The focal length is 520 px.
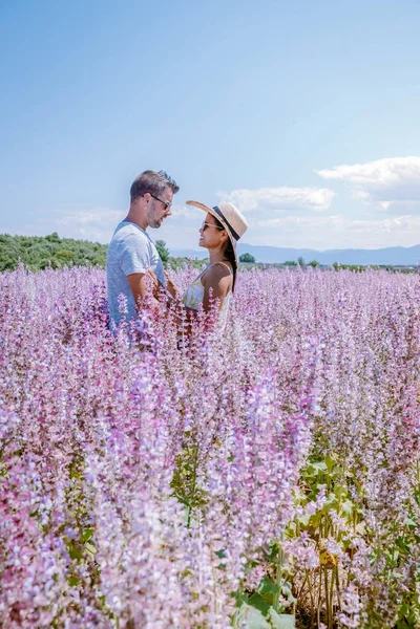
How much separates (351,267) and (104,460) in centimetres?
1843

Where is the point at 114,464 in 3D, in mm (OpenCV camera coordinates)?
(-324, 514, 1762)

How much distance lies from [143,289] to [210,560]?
2.92 meters

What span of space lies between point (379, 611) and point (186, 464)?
3.69 feet

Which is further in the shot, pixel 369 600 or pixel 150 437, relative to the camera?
pixel 369 600

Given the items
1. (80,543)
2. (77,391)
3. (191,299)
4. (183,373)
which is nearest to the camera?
(80,543)

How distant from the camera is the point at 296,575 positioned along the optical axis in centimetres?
295

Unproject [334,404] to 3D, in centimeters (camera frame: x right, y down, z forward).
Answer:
(74, 53, 307)

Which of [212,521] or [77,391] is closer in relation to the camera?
[212,521]

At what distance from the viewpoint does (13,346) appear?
343cm

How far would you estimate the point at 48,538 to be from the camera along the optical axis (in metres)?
1.47

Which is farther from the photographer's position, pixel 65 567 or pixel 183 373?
pixel 183 373

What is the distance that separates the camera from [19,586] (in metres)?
1.32

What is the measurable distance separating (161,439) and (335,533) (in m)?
1.87

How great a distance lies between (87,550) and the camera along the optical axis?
2.20 m

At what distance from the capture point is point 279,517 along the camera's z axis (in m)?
1.81

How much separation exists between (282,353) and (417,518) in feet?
3.54

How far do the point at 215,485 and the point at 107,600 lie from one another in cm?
46

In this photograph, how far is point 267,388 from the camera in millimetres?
1829

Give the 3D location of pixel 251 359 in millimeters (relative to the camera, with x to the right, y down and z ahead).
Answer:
(269, 289, 3350)

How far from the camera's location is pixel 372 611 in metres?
2.02

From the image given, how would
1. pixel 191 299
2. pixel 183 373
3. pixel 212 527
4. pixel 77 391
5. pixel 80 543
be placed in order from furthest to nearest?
pixel 191 299
pixel 183 373
pixel 77 391
pixel 80 543
pixel 212 527

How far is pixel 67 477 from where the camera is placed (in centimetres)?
219
